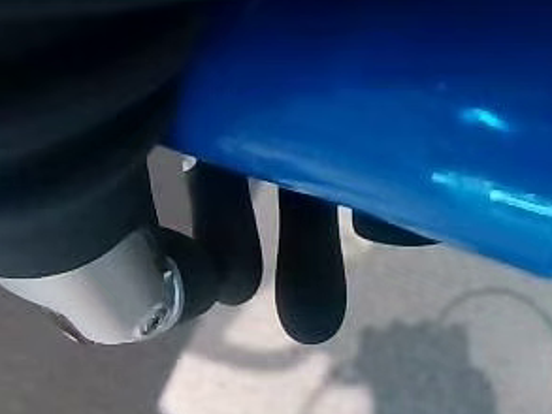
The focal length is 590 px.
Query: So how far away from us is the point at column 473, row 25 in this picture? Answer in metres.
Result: 0.070 m from the camera.
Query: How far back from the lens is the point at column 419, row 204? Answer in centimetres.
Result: Around 7.5 cm.
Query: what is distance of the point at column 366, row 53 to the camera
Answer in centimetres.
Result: Looks like 7.5 cm.
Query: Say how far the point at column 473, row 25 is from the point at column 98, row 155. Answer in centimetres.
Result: Roughly 4.6 cm in a straight line.
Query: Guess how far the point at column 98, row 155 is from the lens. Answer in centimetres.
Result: I'd say 7.1 cm.
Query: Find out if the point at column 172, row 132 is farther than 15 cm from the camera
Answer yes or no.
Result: no
